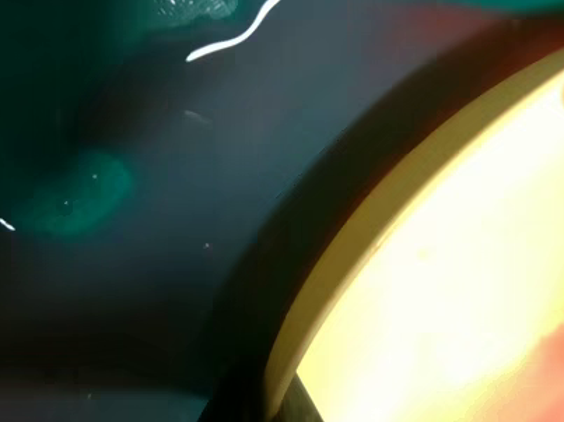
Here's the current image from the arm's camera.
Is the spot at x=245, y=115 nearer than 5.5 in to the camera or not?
yes
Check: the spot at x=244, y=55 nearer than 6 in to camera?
yes
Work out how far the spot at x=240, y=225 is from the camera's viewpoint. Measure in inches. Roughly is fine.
3 in
